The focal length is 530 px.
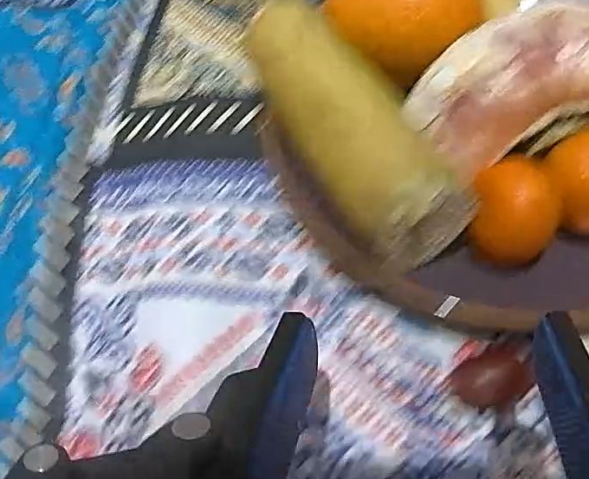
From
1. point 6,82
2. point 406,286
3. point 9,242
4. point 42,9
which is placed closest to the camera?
point 406,286

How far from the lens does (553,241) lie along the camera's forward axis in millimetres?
175

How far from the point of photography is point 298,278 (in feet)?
0.59

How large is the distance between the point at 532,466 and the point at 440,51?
148mm

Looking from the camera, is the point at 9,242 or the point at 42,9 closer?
the point at 9,242

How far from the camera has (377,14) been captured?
0.600 feet

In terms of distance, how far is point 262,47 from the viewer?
7.15 inches

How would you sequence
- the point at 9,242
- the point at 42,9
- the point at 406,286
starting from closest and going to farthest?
the point at 406,286 < the point at 9,242 < the point at 42,9

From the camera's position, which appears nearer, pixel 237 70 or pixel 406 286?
pixel 406 286

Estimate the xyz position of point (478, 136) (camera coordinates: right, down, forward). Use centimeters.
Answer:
(6.2, -3.5, 17.2)

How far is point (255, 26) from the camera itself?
18.6 cm

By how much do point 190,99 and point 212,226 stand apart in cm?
6.9

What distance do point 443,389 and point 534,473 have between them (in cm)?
4.0

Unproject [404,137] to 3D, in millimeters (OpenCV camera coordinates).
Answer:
(32, -30, 151)

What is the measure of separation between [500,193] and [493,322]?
40 millimetres

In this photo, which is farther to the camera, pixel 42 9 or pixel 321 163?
pixel 42 9

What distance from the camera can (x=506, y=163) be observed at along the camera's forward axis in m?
0.16

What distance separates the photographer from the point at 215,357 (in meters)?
0.17

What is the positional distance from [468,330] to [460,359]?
1.1 centimetres

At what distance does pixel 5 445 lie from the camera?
14.9 centimetres

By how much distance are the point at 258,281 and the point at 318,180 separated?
0.133ft

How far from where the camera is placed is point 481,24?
0.608ft

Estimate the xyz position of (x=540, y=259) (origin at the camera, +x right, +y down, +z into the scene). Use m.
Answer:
(0.085, 0.008, 0.171)
